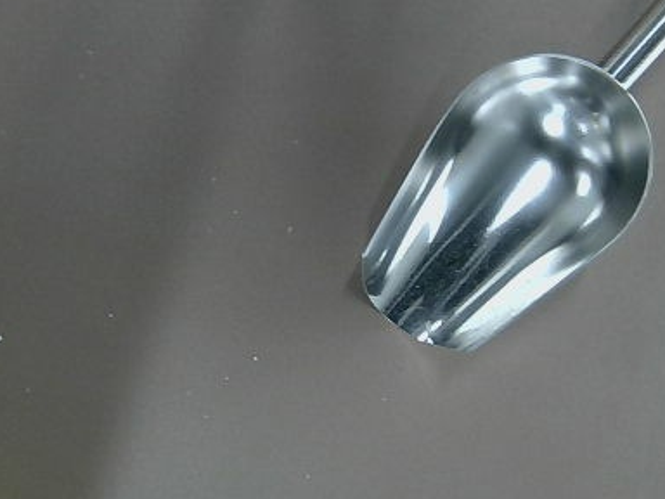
Now find how far the spot at [393, 149] is from the spot at [78, 165]. Use metres. Roughly is fine.
0.15 m
please estimate depth for the metal scoop at [508, 200]
Use metres. Roughly is fine.
0.37 m
Please tell me the depth of the spot at [652, 451] as seen from the camera. Use metres. Roughly is fine.
0.40 m
